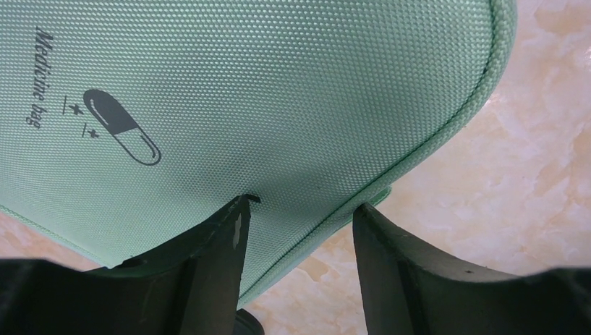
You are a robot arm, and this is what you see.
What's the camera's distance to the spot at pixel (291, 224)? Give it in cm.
15.7 cm
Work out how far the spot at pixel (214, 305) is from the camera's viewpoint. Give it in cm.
9.0 cm
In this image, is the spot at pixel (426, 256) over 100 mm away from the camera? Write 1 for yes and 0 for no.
0
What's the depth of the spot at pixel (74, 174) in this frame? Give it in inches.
6.3 in
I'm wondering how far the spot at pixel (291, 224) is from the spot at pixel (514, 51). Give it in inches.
6.0 in
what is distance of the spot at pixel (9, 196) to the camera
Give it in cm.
18.1 cm
